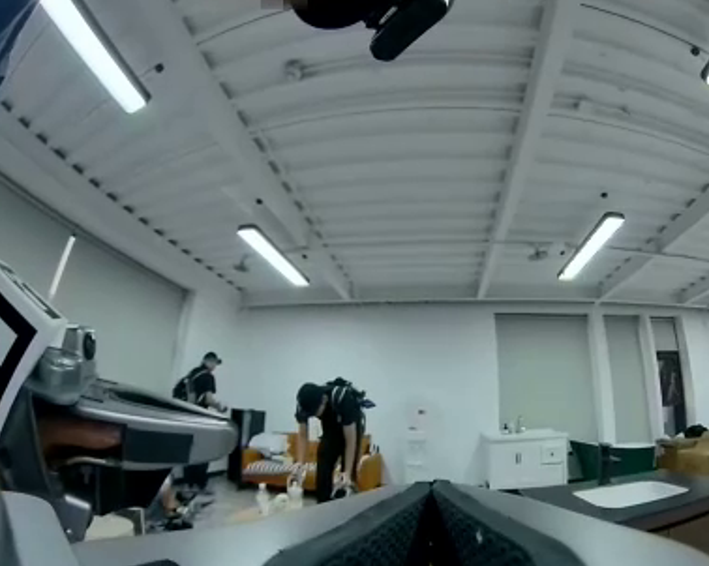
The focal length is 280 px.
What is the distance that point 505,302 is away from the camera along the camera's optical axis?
11.963ft

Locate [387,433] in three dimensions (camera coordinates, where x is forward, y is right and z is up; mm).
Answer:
(3324, 357, -1932)

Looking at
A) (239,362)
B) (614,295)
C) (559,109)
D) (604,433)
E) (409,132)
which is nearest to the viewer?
(559,109)

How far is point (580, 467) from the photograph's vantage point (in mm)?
2255

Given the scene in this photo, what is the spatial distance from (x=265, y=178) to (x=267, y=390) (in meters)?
2.991

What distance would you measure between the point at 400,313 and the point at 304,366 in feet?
5.150

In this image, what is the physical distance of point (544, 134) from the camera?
62.26 inches

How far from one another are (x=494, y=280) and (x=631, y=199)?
199.2cm

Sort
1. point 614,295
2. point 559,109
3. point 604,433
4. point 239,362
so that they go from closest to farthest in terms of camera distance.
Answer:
point 559,109
point 604,433
point 614,295
point 239,362

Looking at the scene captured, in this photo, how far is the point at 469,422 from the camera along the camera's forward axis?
10.085 feet

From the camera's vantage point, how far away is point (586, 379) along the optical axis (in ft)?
9.539

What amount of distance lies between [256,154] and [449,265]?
7.757 ft

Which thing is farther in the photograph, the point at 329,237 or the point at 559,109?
the point at 329,237

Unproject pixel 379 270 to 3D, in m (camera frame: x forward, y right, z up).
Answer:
(3.733, 0.320, 0.162)

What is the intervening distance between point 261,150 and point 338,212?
88.5 centimetres

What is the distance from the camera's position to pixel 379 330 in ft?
13.019

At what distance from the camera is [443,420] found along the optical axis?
3.186 meters

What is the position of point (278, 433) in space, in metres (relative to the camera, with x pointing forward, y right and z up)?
(3.650, -1.142, -2.016)

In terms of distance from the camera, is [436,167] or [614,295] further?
[614,295]

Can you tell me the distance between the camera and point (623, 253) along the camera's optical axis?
2401 mm

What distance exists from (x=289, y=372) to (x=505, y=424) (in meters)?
3.122

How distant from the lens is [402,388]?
11.557 ft

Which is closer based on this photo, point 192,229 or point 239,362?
point 192,229
